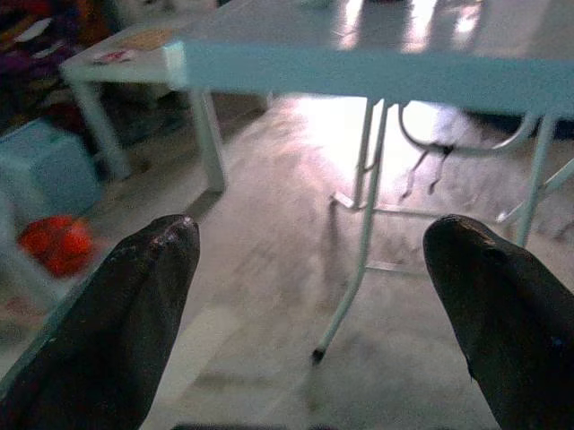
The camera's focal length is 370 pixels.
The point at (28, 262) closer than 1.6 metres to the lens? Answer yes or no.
Yes
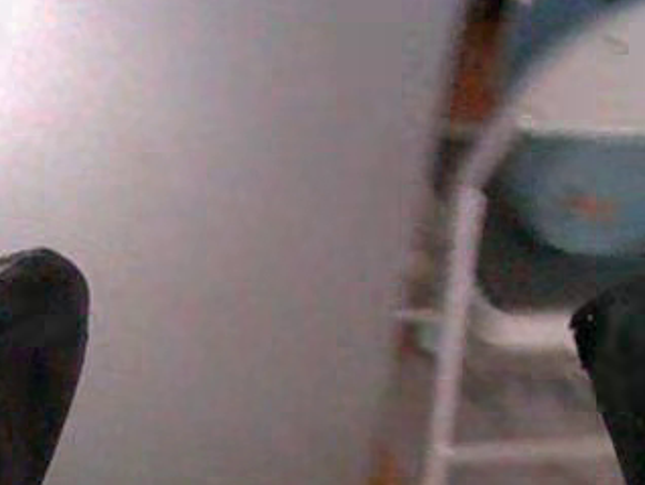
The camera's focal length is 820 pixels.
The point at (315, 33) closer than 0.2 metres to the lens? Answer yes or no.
No
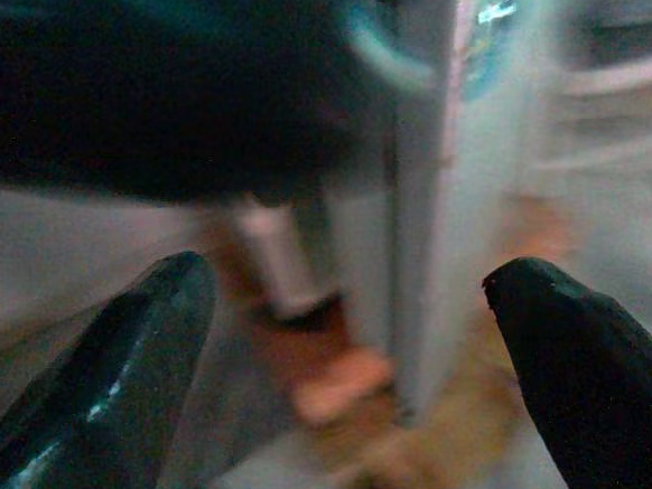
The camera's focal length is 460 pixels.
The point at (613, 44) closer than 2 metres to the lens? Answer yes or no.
Yes
